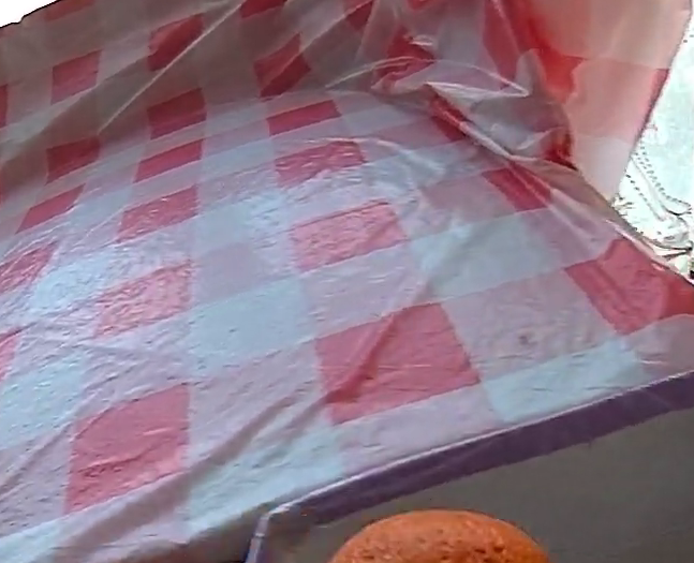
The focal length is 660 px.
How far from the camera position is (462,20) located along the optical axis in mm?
402

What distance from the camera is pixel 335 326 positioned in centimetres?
28.0

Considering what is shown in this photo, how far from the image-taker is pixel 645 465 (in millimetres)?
220

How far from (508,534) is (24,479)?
0.231 metres

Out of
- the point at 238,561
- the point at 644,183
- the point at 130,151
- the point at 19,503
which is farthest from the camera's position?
the point at 644,183

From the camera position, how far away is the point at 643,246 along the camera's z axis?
27.2 cm

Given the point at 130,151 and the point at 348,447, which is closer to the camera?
the point at 348,447

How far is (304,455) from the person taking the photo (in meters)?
0.223

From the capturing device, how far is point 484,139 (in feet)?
1.237

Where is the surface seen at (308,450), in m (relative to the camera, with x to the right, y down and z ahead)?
(-0.014, 0.058, 0.224)

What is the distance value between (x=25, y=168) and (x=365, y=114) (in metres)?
0.358

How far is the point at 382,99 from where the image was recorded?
0.521 m

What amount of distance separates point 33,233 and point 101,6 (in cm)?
30.0

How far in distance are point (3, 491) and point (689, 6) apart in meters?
0.444

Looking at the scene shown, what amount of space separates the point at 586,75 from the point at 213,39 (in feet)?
1.252

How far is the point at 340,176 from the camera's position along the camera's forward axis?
1.347ft

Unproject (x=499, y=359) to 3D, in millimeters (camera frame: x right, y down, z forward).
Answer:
(56, 28, 240)

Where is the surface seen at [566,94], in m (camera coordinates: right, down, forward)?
(0.129, -0.120, 0.381)

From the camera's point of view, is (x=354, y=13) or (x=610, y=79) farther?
(x=354, y=13)

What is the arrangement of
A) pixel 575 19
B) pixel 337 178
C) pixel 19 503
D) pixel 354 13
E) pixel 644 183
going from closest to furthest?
pixel 19 503
pixel 575 19
pixel 337 178
pixel 354 13
pixel 644 183

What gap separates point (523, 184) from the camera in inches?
13.80

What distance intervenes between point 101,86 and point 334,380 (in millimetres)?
515

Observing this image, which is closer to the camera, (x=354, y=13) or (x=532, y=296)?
(x=532, y=296)
